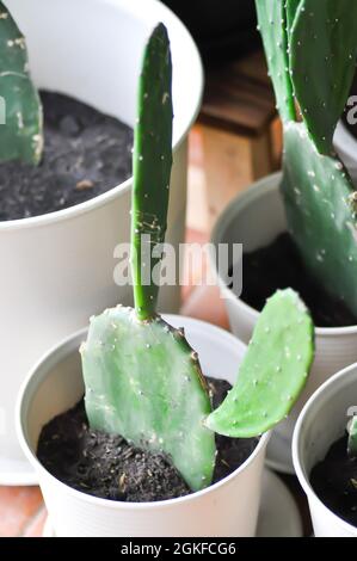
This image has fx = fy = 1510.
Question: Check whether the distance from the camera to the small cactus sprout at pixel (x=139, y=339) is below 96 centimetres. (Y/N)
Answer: Y

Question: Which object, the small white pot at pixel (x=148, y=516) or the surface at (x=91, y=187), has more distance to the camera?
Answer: surface at (x=91, y=187)

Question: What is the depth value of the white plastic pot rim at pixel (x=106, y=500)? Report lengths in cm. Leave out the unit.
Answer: 77.5

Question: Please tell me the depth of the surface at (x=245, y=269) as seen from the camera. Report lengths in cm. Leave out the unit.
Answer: 94.2

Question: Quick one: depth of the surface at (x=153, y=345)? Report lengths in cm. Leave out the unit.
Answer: 76.5

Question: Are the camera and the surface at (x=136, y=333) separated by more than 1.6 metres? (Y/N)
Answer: N

